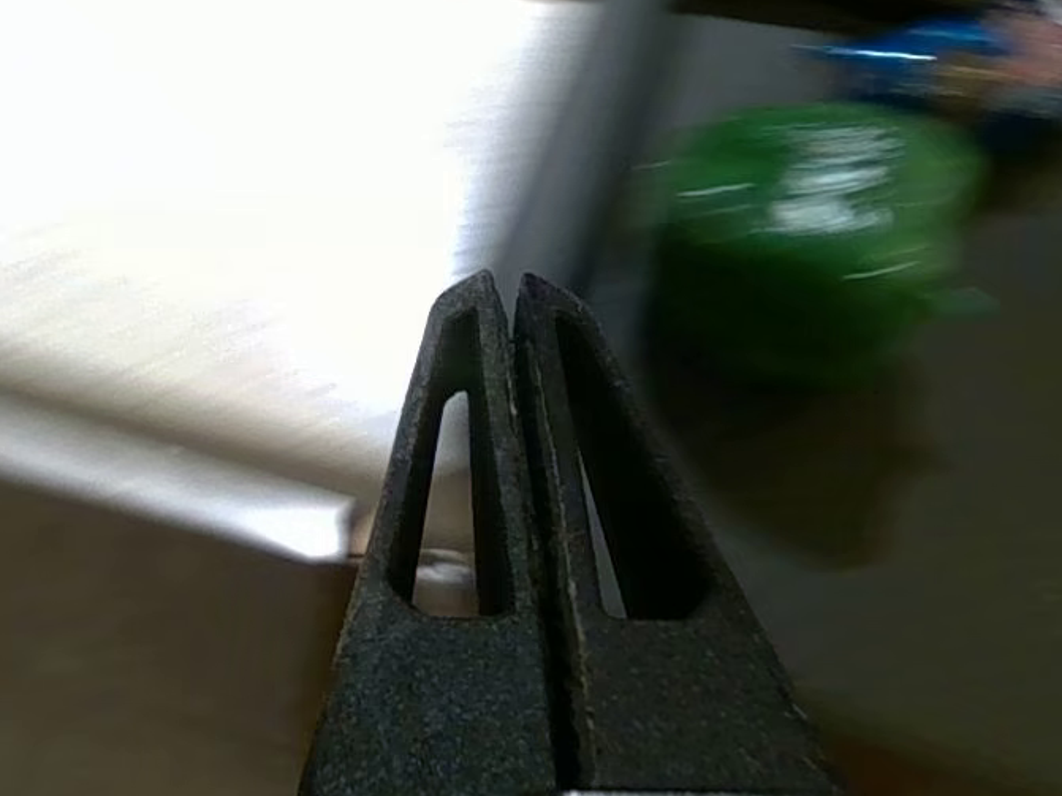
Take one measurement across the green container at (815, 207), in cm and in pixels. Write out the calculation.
Physical span ≈ 7.9 cm
Edges: (812, 102), (821, 385)
Span in pixels = √((821 − 812)² + (385 − 102)²) = 283 px
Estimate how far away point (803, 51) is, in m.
0.392
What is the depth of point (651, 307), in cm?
31.9
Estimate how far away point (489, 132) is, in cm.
36.8
